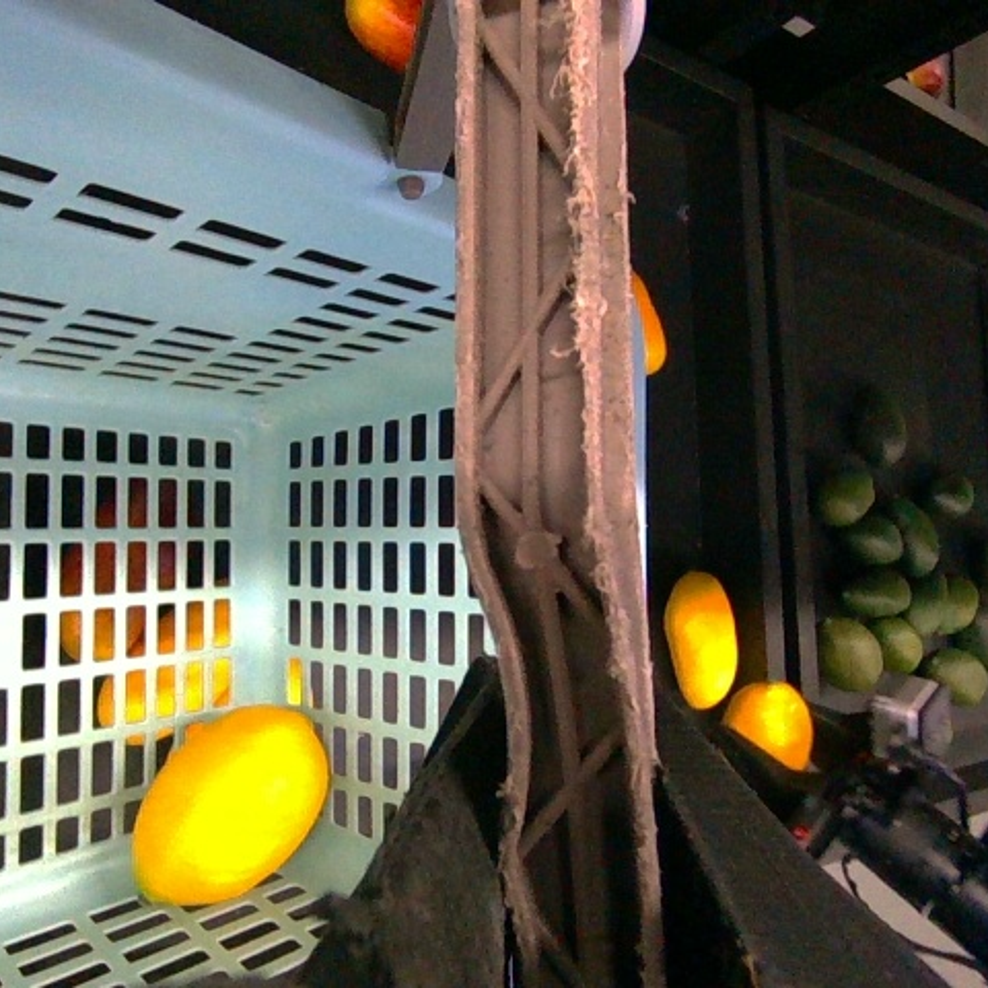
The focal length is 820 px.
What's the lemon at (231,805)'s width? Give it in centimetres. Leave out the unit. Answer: 6.7
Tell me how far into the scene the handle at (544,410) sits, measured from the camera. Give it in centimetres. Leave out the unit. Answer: 7.7
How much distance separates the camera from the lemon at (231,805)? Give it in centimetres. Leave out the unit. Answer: 32.9
